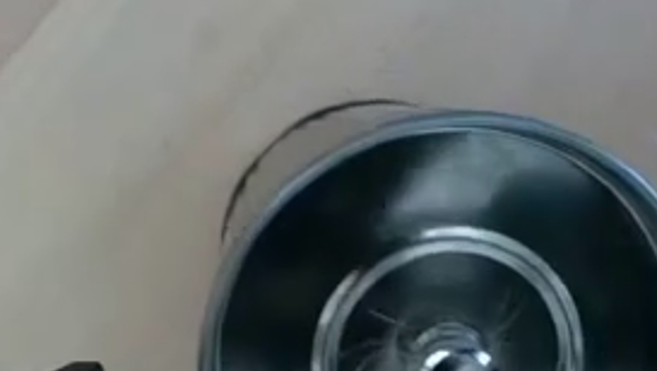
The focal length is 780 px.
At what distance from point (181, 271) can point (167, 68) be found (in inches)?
1.93

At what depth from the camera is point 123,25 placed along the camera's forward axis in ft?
0.608

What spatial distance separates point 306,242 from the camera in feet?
0.410

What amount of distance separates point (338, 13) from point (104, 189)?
0.230 ft

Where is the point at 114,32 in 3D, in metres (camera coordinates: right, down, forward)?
(-0.050, -0.035, 0.185)

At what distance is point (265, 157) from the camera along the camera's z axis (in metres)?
0.189

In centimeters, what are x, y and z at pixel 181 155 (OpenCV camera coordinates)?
(-3.6, -0.7, 19.0)

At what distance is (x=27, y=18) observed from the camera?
7.22 inches

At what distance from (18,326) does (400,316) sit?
0.111 meters

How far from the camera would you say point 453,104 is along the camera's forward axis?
194mm

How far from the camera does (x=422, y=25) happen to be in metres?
0.191

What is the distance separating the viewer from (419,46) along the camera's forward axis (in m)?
0.192

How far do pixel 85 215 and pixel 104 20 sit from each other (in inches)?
1.83

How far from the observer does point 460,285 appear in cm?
12.6

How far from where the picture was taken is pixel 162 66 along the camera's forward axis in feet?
0.614

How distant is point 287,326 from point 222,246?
70 millimetres

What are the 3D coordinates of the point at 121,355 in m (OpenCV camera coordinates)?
(-0.053, 0.043, 0.193)

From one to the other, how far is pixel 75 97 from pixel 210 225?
1.73 inches
